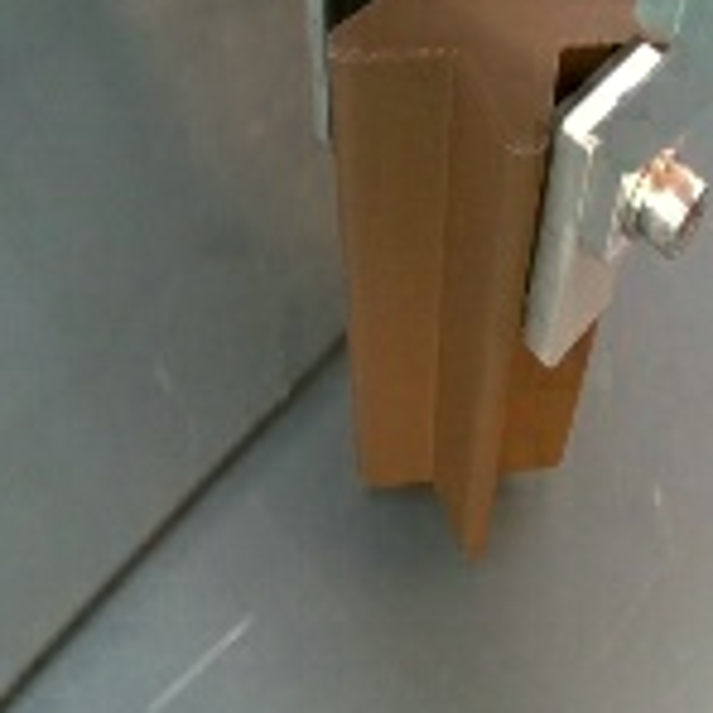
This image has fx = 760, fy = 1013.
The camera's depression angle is 55 deg.
